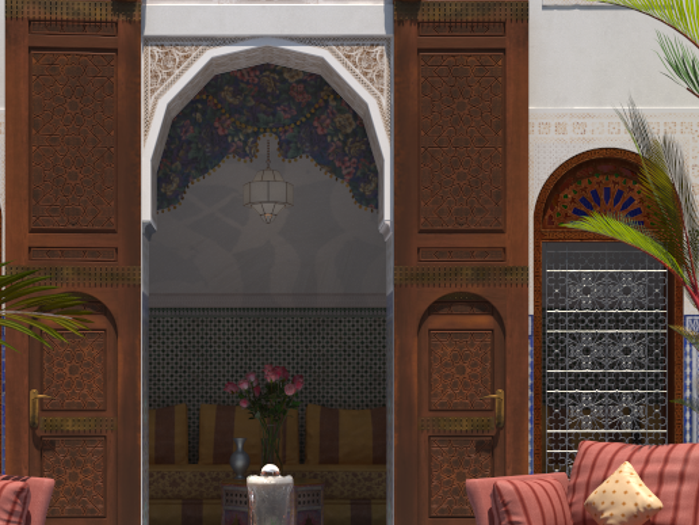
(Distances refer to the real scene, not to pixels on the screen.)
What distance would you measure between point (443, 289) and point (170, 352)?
275 centimetres

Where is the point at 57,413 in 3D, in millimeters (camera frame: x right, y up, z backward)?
(-1239, -635, -4932)

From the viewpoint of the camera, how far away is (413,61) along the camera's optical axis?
5227 mm

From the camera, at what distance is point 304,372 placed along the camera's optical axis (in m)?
7.40

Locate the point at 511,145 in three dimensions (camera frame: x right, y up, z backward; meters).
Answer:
(0.68, 0.49, -5.21)

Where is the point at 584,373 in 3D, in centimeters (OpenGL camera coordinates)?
(147, -70, -752)

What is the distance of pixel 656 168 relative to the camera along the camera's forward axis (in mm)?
4497

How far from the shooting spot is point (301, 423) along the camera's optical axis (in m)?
7.37

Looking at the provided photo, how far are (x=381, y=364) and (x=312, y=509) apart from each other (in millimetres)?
1714

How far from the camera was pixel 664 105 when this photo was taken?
17.6 ft

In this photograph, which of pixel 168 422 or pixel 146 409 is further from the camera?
pixel 168 422

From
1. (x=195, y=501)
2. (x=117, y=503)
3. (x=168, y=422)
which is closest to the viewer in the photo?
(x=117, y=503)

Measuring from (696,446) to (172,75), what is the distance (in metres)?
2.66

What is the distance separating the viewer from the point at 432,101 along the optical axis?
522 cm

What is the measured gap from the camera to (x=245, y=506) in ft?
19.0

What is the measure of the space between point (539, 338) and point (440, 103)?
3.57ft

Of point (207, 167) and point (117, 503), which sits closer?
point (117, 503)

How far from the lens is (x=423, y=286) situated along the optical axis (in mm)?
5118

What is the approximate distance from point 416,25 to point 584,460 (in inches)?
79.7

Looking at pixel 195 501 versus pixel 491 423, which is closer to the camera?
pixel 491 423

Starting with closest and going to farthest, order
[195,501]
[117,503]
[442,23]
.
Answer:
[117,503]
[442,23]
[195,501]

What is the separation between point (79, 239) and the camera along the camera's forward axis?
5021 mm

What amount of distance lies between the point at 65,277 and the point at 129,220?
0.36 m
